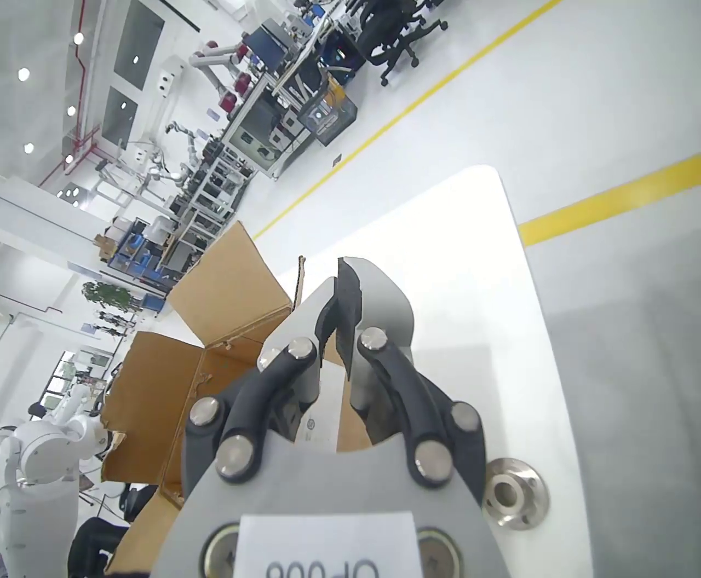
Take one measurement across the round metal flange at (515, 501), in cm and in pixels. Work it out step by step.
True size ≈ 5.7 cm
Edge pixels: (513, 529), (520, 461)
Apparent size = √((520 − 513)² + (529 − 461)²) = 68 px
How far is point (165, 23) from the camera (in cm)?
527.1
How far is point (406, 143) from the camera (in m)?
1.826
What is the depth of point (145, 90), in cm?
578.4
